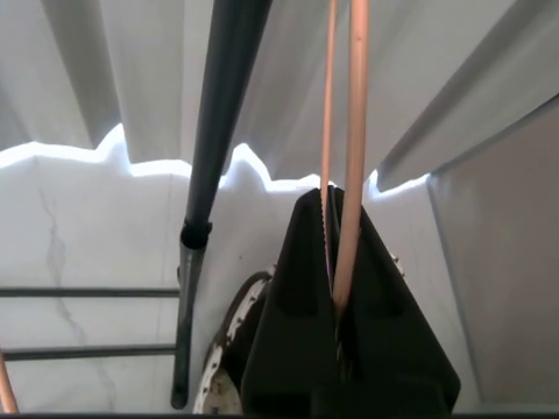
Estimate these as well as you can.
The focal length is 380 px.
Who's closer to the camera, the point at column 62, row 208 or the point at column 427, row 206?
Going with the point at column 62, row 208.

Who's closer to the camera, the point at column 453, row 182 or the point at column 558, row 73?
Going with the point at column 558, row 73.

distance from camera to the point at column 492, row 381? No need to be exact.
The depth is 1.14 m.

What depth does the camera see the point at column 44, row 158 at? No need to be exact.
1.06 m.

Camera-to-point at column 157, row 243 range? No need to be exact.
About 1.07 m from the camera.

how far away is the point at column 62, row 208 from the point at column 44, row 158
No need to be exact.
roughly 0.15 m

